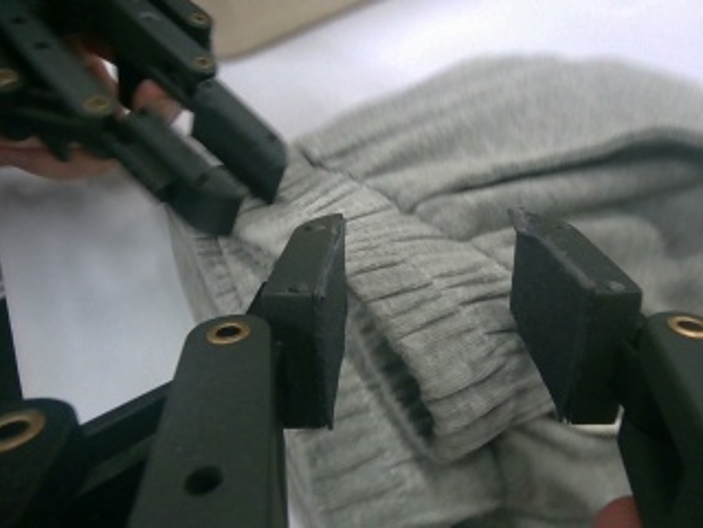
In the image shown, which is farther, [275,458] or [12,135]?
[12,135]

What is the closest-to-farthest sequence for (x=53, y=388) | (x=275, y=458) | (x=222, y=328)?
(x=275, y=458) → (x=222, y=328) → (x=53, y=388)

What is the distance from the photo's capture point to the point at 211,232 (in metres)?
0.15

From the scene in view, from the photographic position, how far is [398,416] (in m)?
0.12

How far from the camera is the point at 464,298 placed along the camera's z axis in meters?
0.13

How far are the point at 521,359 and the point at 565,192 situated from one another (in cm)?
7.6

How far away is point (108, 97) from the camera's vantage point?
14.9cm

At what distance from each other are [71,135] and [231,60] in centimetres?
19.4

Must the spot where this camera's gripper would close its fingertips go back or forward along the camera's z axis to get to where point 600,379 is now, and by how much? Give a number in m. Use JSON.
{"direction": "back", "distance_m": 0.036}

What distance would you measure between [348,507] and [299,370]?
5.2cm

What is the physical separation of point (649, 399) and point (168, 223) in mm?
211

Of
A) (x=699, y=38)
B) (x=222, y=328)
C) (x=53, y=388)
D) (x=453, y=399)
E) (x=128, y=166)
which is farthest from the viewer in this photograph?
(x=699, y=38)

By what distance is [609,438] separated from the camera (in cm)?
10.7

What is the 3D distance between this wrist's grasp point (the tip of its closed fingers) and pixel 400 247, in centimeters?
4.3

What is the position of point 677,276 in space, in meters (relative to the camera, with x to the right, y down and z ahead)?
(0.104, 0.004, 0.143)

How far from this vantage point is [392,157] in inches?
7.40

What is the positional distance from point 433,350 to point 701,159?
0.12 meters

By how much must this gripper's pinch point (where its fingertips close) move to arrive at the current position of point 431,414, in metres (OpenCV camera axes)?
(0.000, 0.028, 0.004)

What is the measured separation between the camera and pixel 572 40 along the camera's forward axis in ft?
0.86

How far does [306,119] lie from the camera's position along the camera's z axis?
0.857 feet

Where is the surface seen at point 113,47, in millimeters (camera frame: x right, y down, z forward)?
(-84, -76, 176)

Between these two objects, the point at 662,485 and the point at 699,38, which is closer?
the point at 662,485

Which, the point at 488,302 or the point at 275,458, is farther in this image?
the point at 488,302

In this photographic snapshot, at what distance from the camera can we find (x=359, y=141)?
7.60 inches

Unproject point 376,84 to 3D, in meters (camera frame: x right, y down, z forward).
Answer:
(0.015, -0.102, 0.270)

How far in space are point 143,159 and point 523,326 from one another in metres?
0.12

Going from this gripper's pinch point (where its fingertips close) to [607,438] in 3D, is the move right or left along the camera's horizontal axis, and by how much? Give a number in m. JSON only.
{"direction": "right", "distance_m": 0.041}
